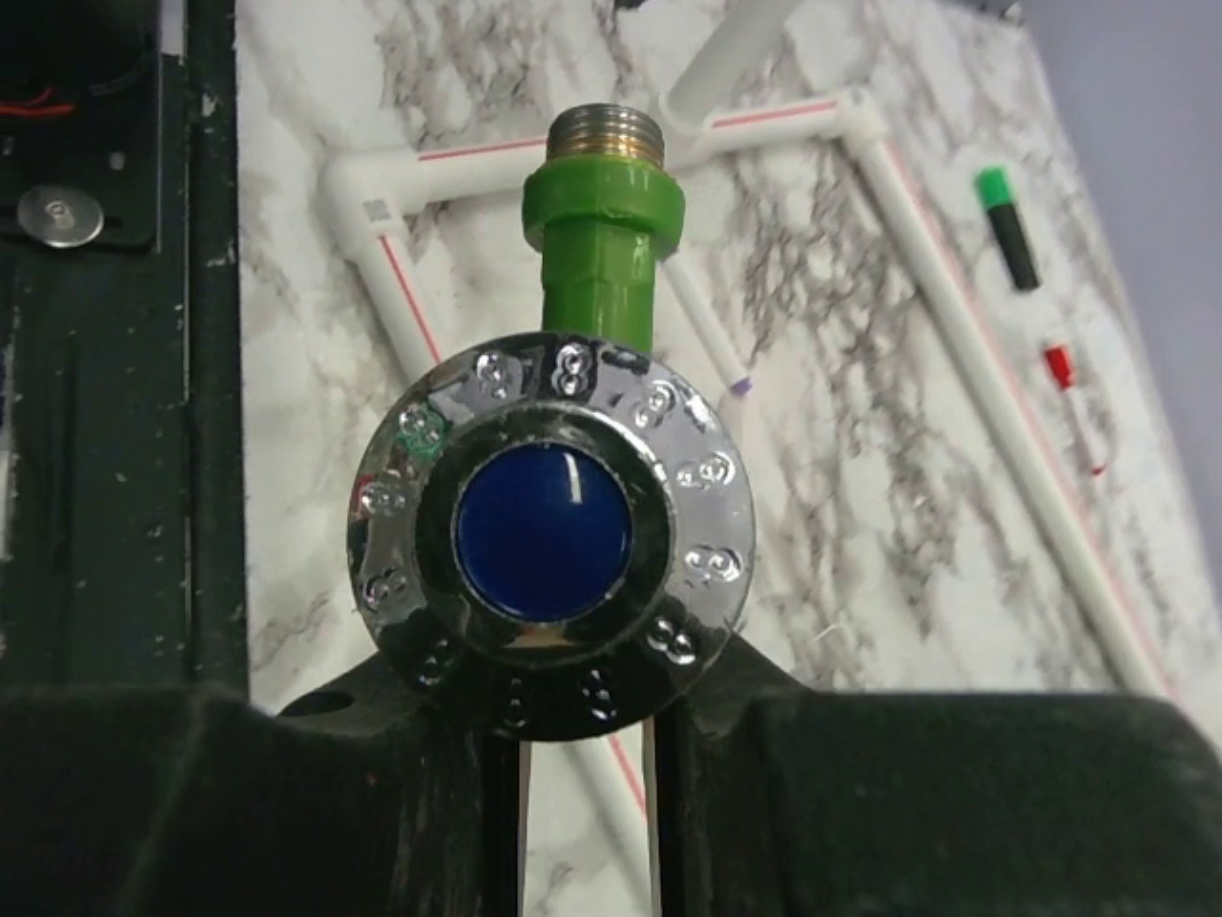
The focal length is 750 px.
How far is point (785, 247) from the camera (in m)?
0.504
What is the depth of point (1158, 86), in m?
0.655
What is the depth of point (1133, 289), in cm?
67.5
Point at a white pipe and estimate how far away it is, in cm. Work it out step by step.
Position in the image: (739, 42)
Opposite edges: (708, 40), (746, 69)
Size in the image = sqrt((746 - 708)**2 + (69 - 40)**2) = 48 px
Real size ~ 2.5 cm
Depth = focal length * real size / size in the image = 750 * 2.5 / 48 = 39.1 cm
